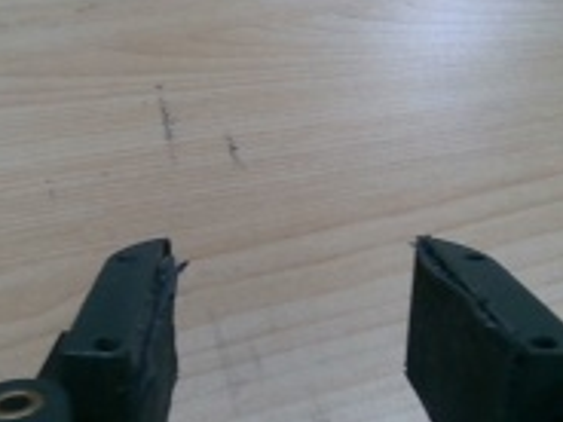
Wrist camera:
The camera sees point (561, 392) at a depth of 2.9 inches.
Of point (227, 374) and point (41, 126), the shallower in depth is point (227, 374).
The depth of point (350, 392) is 7.1 inches.
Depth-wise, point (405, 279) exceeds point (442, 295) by 4.4 inches.
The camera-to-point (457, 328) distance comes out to 3.5 inches.
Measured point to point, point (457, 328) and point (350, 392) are 3.9 inches apart.
